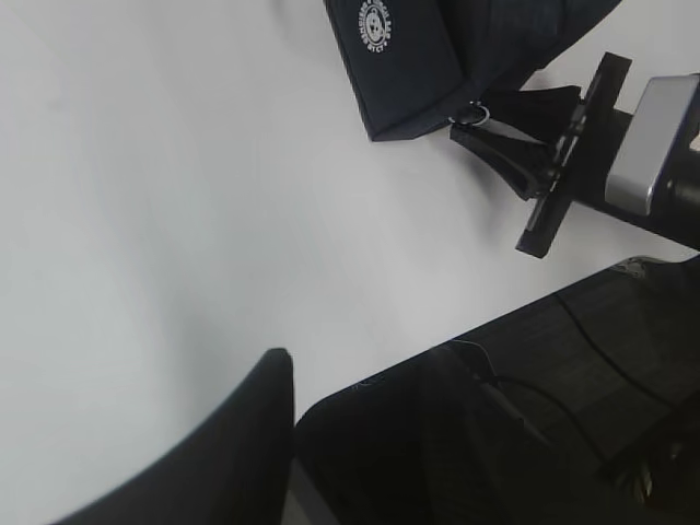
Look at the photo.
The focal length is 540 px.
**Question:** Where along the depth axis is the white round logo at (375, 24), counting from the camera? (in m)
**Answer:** Approx. 0.353 m.

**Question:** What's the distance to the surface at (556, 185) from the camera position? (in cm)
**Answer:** Approx. 32.7 cm.

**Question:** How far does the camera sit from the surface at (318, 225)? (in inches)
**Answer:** Approx. 15.9 in.

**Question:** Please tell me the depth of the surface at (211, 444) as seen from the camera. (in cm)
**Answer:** Approx. 8.1 cm.

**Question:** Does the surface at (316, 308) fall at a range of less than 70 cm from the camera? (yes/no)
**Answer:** Yes.

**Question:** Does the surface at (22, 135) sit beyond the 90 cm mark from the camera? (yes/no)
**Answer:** No.

